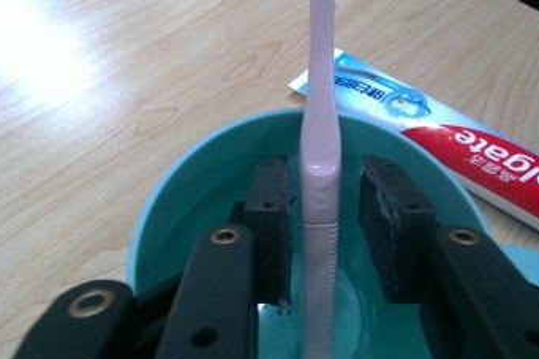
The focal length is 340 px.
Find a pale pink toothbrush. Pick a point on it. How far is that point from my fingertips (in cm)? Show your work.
Where the fingertips would meet: at (334, 196), depth ≈ 11.2 cm
Pale pink toothbrush: at (321, 158), depth ≈ 8.9 cm
Forward = object depth − fingertip depth = 8.9 − 11.2 = -2.3 cm
Right of the fingertips ≈ -0.5 cm
Down from the fingertips ≈ -1.0 cm
Total distance = √(forward² + right² + down²) = √((-2.3)² + (-0.5)² + (-1.0)²) = 2.6 cm
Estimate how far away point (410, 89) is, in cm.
22.2
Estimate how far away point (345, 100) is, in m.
0.22
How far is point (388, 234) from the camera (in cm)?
8.1
